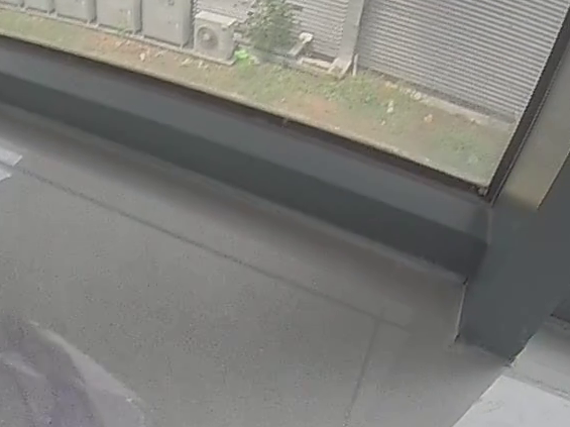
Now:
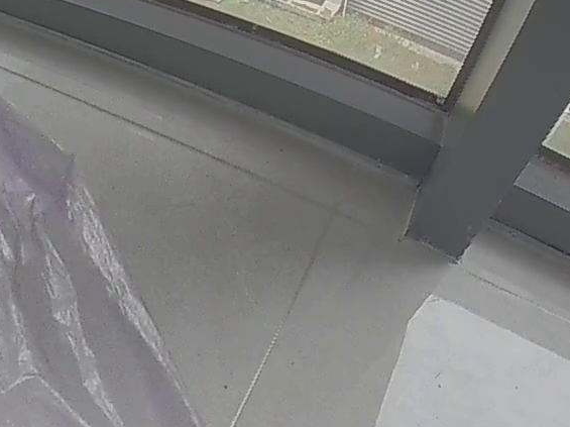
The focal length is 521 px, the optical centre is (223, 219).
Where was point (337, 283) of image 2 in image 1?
[389, 398]
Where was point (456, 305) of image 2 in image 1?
[512, 410]
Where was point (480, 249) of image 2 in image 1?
[533, 347]
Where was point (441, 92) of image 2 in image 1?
[483, 180]
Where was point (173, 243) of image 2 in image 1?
[212, 364]
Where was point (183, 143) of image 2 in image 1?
[215, 248]
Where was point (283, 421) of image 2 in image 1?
out of view
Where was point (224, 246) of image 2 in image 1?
[267, 365]
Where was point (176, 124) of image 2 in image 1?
[206, 227]
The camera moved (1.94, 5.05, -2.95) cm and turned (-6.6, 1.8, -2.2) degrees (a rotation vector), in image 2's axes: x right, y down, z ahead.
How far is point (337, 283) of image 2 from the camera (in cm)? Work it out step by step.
In image 1: (389, 398)
Lens distortion: too large to triangulate
Estimated depth ≈ 47.4 cm
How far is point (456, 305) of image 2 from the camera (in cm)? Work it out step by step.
In image 1: (512, 410)
Lens distortion: too large to triangulate
Estimated depth ≈ 47.0 cm
